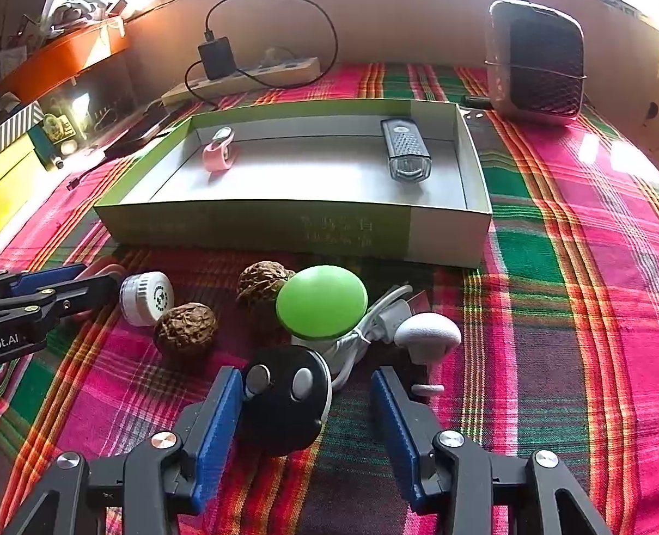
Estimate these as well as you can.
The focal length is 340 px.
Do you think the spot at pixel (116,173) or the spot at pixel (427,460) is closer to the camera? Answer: spot at pixel (427,460)
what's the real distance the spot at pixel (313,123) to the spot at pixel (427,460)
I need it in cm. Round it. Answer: 27
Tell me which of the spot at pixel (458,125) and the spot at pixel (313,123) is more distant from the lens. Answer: spot at pixel (313,123)
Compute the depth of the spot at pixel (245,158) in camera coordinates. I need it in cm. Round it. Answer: 27
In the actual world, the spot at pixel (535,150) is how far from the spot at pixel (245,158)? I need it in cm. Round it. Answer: 26
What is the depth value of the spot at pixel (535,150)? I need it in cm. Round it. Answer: 25
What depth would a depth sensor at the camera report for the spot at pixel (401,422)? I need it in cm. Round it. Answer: 8
